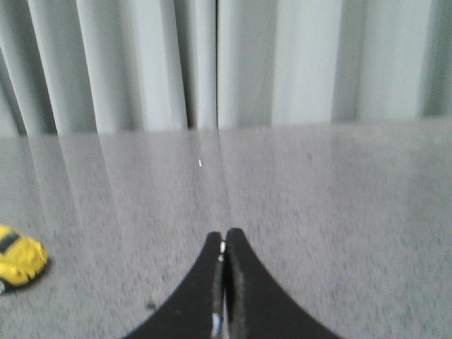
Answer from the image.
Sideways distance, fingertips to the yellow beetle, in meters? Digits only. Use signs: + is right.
-0.16

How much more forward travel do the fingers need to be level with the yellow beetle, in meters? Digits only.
0.14

